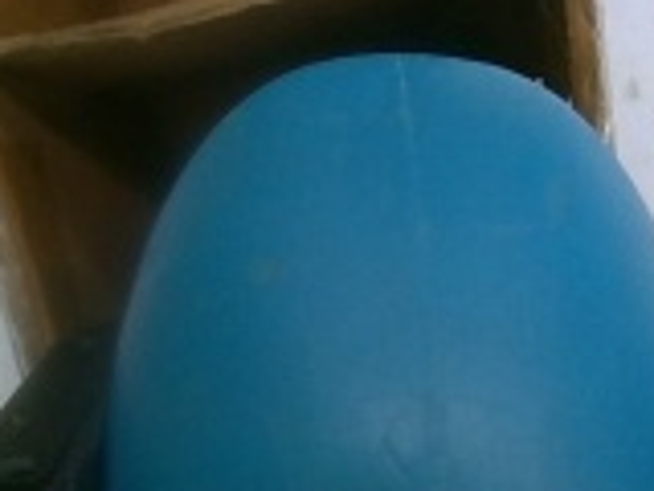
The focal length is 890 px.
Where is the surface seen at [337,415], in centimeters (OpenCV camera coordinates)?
(0.1, 1.4, 7.1)

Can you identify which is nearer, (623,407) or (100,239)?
(623,407)

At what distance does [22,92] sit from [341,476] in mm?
119

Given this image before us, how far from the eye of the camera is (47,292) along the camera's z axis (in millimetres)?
152

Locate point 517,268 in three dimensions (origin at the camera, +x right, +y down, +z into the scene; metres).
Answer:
(0.017, 0.002, 0.079)

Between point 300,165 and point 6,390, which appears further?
point 6,390

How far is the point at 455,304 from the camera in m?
0.076

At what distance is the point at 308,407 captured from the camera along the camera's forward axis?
0.072 metres

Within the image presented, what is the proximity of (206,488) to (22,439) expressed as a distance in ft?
0.061

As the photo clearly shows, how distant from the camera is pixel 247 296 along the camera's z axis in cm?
7.8

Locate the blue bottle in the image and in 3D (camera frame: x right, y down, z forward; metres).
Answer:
[414, 341], at (0.007, 0.008, 0.074)

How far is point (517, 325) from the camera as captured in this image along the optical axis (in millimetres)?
76

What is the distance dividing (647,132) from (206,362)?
0.268m

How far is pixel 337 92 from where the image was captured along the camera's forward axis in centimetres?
9.3

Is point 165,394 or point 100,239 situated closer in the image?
point 165,394

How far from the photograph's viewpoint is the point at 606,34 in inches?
12.14

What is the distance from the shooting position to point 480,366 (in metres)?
0.073

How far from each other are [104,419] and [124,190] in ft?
0.488
